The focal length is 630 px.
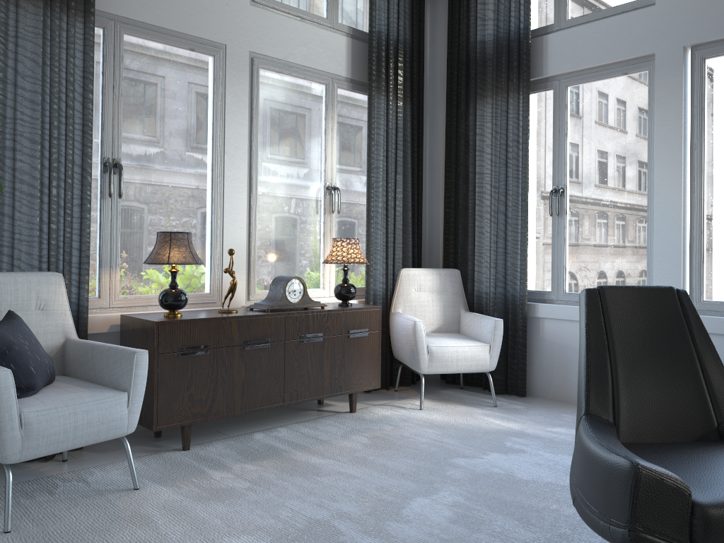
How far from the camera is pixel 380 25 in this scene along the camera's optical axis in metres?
4.19

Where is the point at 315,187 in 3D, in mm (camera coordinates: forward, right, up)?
(4010, -296, 380)

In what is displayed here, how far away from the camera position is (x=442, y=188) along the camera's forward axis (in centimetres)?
468

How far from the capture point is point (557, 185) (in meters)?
4.04

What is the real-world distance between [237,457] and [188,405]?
1.07 ft

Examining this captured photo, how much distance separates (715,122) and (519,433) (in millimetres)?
1979

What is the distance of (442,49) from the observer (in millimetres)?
4714

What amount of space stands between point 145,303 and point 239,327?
0.56 meters

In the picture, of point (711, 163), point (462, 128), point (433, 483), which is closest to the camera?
point (433, 483)

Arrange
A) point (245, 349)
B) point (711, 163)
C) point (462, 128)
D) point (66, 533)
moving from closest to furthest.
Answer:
1. point (66, 533)
2. point (245, 349)
3. point (711, 163)
4. point (462, 128)

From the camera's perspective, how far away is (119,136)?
123 inches

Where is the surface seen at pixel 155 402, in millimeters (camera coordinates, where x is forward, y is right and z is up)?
(2737, -900, -683)

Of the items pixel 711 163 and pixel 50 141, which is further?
pixel 711 163

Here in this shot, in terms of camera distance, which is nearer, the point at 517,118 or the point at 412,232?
the point at 517,118

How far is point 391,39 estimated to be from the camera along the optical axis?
4248mm

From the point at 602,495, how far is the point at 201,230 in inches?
99.4

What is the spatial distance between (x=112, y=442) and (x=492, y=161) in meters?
2.83

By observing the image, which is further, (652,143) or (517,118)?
(517,118)

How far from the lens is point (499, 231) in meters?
4.14

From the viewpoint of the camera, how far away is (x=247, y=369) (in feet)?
10.0

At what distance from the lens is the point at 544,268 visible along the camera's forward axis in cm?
412

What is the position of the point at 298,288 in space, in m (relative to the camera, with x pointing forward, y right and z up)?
(3.38, -0.34, -0.23)

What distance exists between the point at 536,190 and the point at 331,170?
1373 millimetres
